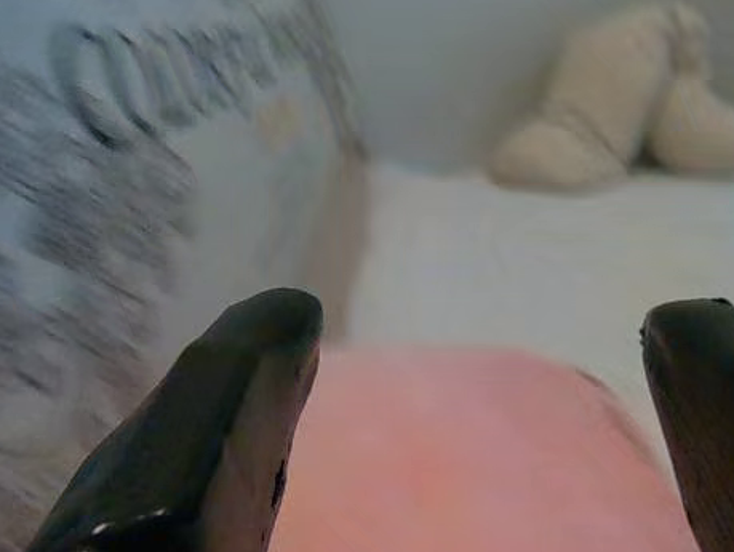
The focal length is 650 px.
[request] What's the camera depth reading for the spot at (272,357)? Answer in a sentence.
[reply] The depth is 8.3 centimetres.
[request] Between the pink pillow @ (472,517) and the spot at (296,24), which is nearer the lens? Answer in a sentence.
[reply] The closer one is the pink pillow @ (472,517).
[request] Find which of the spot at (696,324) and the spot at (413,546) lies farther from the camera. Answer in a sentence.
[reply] The spot at (413,546) is farther.
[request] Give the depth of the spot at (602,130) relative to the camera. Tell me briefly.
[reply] About 104.4 centimetres from the camera.
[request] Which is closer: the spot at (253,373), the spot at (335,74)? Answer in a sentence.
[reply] The spot at (253,373) is closer to the camera.
